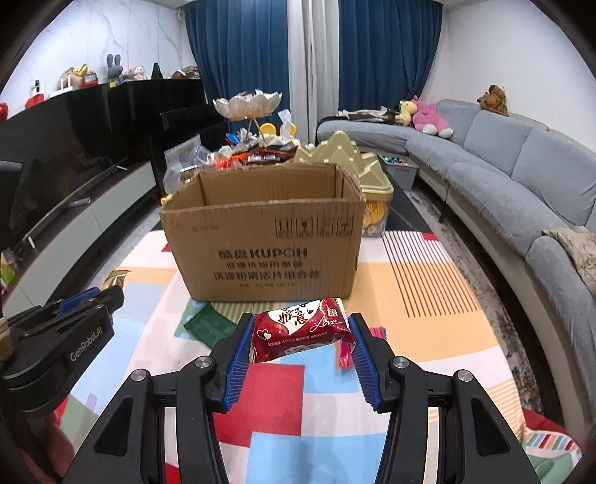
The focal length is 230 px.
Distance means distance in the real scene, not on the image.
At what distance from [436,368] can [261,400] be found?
21.0 cm

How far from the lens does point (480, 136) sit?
1261 mm

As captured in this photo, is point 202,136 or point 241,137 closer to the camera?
point 241,137

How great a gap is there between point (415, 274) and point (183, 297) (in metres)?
0.381

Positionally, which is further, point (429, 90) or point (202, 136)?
point (429, 90)

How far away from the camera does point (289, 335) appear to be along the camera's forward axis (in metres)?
0.102

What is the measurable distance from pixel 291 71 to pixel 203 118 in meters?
1.067

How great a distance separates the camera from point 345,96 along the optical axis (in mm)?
2092

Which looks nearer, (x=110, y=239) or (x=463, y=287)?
(x=463, y=287)

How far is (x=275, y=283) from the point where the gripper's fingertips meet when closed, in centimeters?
16.5

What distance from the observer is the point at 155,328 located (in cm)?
27.8

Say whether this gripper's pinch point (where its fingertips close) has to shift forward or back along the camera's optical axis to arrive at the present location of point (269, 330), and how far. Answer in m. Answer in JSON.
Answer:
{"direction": "back", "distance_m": 0.026}

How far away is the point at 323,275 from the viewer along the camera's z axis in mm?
284

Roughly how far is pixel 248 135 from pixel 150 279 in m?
0.795

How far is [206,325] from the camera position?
275 mm

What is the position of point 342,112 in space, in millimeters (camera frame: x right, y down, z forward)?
(387, -1368, 1860)

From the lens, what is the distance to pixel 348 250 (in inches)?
10.25

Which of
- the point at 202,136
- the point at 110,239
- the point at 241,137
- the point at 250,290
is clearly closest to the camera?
the point at 250,290

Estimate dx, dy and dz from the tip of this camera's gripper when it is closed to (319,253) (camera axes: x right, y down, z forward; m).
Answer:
(0.020, -0.040, 0.132)

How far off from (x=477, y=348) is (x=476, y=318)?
5.6 cm

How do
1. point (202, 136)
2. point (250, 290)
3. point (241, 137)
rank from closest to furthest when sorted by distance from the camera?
point (250, 290) < point (241, 137) < point (202, 136)

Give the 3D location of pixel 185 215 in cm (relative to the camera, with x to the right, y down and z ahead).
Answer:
(-12.5, -4.5, 22.4)

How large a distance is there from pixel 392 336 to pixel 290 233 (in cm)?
18.3

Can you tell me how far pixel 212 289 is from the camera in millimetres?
297

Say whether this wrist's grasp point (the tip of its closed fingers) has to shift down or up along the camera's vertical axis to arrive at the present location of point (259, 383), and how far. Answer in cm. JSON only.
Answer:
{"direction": "down", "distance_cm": 10.6}

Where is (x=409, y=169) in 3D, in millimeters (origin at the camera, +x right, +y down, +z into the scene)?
(804, -645, 1491)

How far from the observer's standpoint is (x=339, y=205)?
0.224 metres
